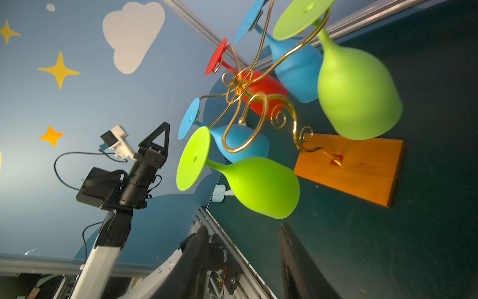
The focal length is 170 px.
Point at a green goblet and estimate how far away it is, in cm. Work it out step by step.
Location: (263, 182)
Edges: (181, 155), (299, 190)
Size in the image = sqrt((299 - 181)^2 + (190 - 155)^2) = 123 px
True size ≈ 18.1 cm
Depth = focal length * true size / size in the image = 170 * 18.1 / 123 = 25.0 cm
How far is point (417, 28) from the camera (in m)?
0.39
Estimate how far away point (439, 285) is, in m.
0.23
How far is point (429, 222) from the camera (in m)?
0.26
